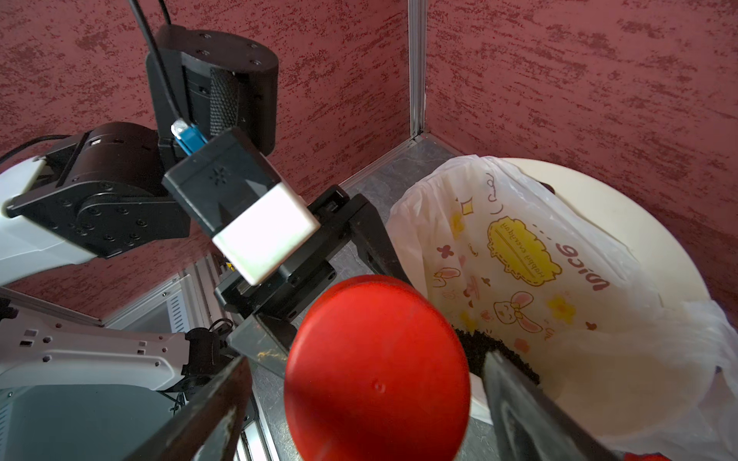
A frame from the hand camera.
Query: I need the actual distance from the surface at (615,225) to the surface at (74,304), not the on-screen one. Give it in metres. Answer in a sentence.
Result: A straight line from the surface at (615,225) to the surface at (74,304) would be 0.978 m long.
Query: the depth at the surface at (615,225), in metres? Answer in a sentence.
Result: The camera sees the surface at (615,225) at a depth of 0.273 m.
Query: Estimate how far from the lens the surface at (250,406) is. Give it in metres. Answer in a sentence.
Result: Along the camera's viewing axis, the surface at (250,406) is 0.478 m out.
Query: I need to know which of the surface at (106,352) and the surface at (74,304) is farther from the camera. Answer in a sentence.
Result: In terms of distance to the camera, between the surface at (106,352) and the surface at (74,304) the larger belongs to the surface at (74,304).
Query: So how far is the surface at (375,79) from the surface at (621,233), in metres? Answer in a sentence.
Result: As the crow flies, the surface at (375,79) to the surface at (621,233) is 0.607 m.
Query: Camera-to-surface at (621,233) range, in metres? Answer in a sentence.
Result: The surface at (621,233) has a depth from the camera of 0.270 m.
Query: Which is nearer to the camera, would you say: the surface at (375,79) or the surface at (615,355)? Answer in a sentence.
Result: Of the surface at (375,79) and the surface at (615,355), the one in front from the camera's view is the surface at (615,355).
